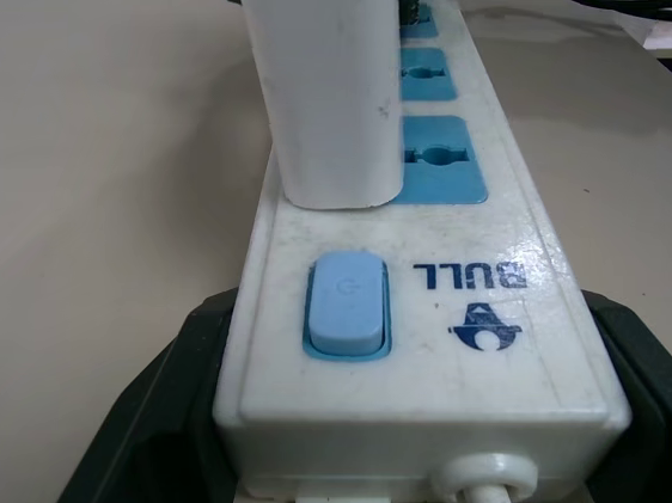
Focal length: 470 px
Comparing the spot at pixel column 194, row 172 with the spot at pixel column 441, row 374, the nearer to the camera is the spot at pixel column 441, row 374.
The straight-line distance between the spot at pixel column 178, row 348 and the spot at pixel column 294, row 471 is 0.026 meters.
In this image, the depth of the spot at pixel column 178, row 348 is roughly 0.072 meters.
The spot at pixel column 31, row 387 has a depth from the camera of 0.098 meters.
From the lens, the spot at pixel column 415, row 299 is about 0.073 meters away.
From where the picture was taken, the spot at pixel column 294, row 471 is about 0.070 meters away.
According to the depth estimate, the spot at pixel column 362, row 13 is 0.066 meters from the camera.
